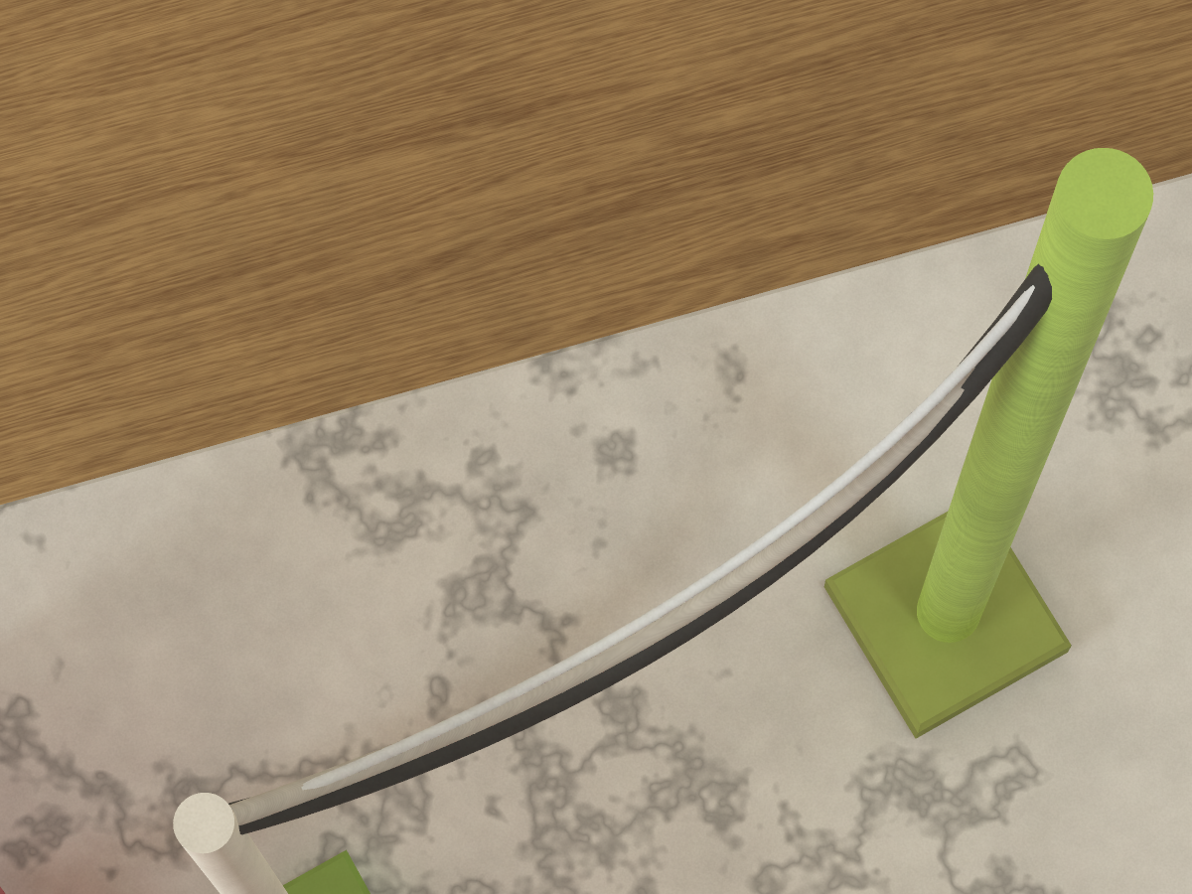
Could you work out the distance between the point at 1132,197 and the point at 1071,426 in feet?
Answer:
1.5 ft
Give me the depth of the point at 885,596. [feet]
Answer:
4.0 ft
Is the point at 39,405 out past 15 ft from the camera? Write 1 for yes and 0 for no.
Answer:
0
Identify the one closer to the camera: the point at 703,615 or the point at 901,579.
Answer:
The point at 703,615
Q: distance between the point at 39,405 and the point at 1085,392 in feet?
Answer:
3.2 ft
